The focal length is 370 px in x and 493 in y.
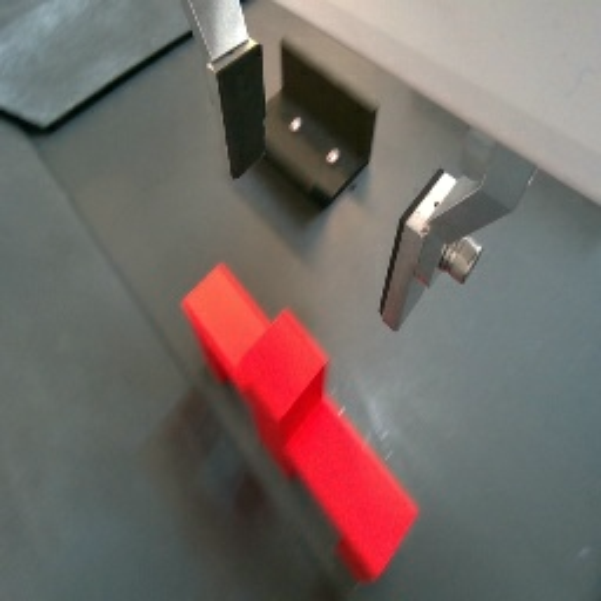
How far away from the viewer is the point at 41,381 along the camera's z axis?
0.202 metres

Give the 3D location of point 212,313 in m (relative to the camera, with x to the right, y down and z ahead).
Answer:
(-0.049, 0.006, 0.222)

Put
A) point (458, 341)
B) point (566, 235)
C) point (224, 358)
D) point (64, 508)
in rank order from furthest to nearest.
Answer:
point (566, 235), point (458, 341), point (224, 358), point (64, 508)

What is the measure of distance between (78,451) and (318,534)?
0.145 metres

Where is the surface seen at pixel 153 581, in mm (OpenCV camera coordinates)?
(-64, 96, 166)

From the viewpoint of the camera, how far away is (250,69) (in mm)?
135

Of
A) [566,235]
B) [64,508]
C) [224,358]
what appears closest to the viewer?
[64,508]

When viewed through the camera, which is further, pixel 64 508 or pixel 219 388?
pixel 219 388

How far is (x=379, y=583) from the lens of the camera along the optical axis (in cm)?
22.2

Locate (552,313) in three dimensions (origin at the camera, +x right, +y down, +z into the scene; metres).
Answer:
(0.208, 0.008, 0.291)

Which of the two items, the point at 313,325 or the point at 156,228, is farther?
the point at 156,228

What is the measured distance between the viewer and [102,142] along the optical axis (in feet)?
1.262

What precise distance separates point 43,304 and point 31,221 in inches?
3.25

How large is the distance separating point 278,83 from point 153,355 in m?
0.277

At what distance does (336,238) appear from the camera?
0.327 m

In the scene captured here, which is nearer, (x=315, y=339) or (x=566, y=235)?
(x=315, y=339)

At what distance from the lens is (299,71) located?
14.33 inches

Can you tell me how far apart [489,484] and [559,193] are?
0.227 metres

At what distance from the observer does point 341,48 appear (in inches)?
17.25

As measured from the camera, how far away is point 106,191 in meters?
0.356

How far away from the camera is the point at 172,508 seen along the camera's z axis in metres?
0.194

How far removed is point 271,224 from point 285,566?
0.211 m

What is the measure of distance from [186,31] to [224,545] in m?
0.441
